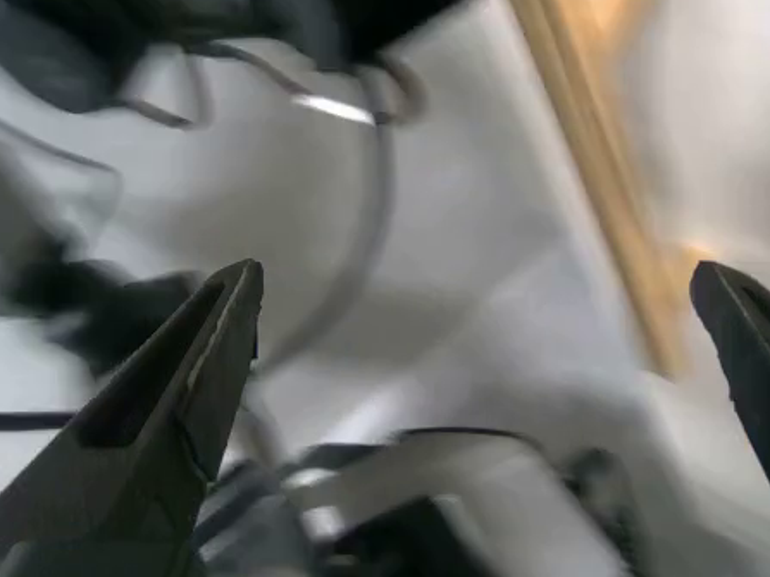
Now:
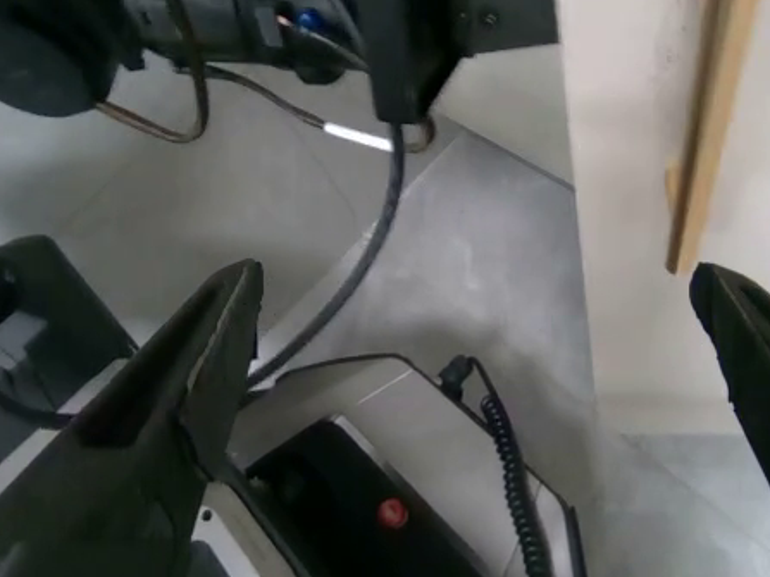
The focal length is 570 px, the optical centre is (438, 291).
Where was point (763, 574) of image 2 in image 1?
out of view
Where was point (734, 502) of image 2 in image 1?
out of view
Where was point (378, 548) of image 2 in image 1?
out of view
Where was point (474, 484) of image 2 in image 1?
out of view
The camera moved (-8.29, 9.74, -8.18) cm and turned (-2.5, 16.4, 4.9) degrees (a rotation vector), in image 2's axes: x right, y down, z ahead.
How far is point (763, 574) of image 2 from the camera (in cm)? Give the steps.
Same point in image 1: out of view, so can't triangulate
Depth ≈ 66.4 cm
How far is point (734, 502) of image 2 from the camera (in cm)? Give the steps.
Same point in image 1: out of view, so can't triangulate
Depth ≈ 70.2 cm
